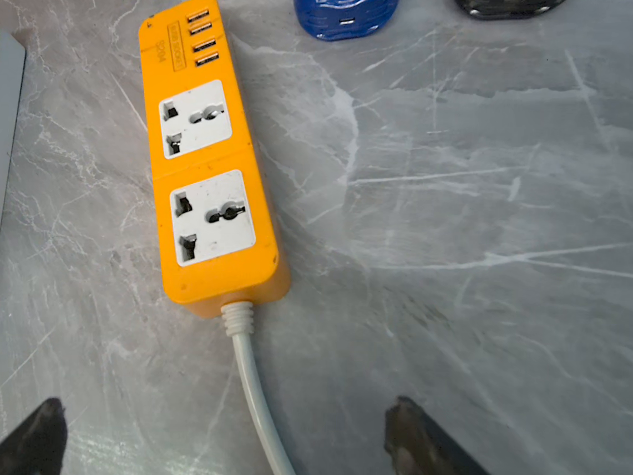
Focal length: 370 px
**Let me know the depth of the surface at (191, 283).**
14.2 centimetres

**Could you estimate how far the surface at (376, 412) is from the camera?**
15.6 centimetres

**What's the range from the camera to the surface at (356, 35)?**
20.3 centimetres

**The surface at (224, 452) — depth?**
15.3 centimetres

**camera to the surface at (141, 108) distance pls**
20.9 centimetres

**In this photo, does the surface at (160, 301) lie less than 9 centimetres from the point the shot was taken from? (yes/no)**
no

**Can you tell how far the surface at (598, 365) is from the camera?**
15.9 centimetres

